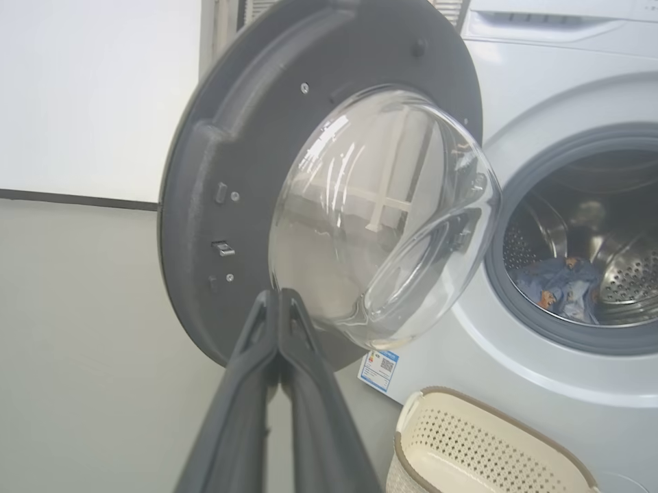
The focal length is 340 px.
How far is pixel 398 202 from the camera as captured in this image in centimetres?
32.4

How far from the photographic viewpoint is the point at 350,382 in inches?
30.84

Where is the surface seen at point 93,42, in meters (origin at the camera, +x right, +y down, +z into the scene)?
(-0.977, -0.859, 1.234)

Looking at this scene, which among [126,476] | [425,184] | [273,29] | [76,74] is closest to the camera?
[273,29]

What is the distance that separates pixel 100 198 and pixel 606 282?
5.937 ft

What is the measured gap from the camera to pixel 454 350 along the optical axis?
634mm

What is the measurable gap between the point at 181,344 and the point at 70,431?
0.278 m

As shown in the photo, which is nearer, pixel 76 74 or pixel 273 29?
pixel 273 29

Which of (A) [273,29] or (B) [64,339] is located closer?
(A) [273,29]

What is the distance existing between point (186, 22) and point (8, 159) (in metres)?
1.022

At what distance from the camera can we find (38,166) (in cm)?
135.7

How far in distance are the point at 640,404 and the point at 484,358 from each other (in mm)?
208

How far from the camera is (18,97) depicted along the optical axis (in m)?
1.238

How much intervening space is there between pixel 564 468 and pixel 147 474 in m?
0.659

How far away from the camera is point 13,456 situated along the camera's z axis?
1.480 ft

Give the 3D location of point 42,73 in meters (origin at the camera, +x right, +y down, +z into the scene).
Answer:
(-1.218, -0.743, 1.231)

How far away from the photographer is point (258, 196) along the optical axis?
10.83 inches

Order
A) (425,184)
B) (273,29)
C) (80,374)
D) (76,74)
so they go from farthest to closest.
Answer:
1. (76,74)
2. (80,374)
3. (425,184)
4. (273,29)

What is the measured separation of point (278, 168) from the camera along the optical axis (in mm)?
276

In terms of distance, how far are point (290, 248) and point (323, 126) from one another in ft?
0.363

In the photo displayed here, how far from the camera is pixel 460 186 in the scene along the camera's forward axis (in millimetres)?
367

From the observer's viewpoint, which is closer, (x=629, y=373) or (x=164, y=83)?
(x=629, y=373)

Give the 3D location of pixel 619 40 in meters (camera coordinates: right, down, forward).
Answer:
(0.346, -0.246, 0.411)
